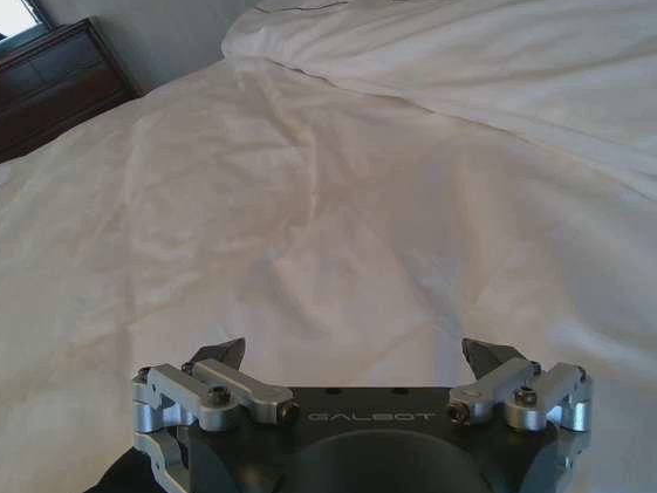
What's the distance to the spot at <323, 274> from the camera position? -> I'd estimate 379 mm.
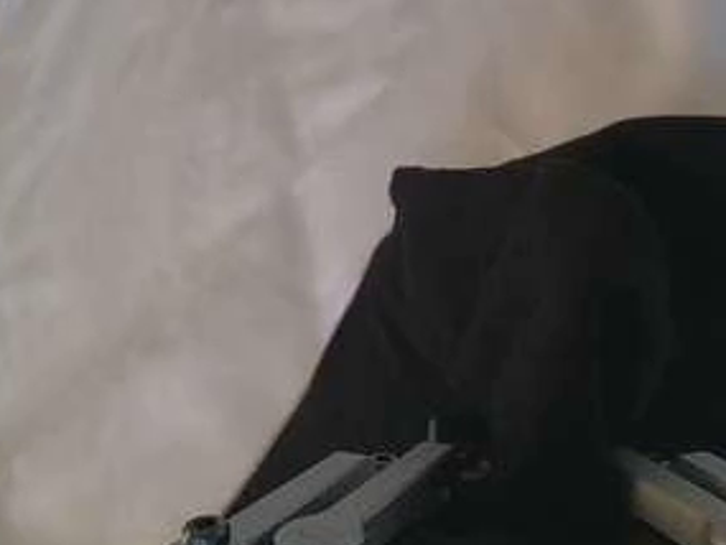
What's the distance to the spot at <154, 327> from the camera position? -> I'd estimate 450 mm.
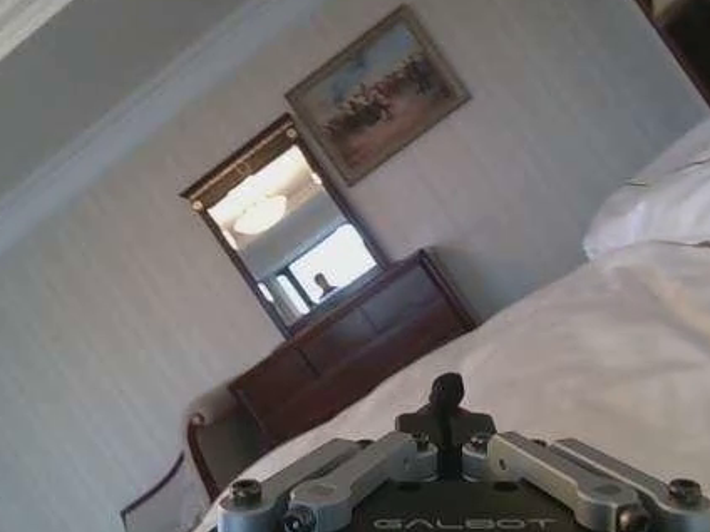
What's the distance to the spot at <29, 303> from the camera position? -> I'd estimate 3923 mm.
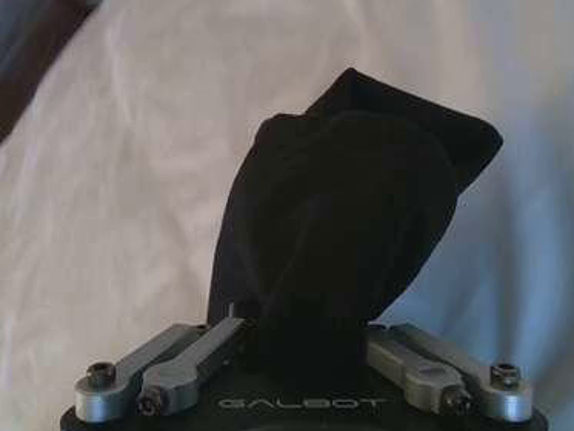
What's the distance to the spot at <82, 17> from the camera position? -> I'd estimate 2805 mm.
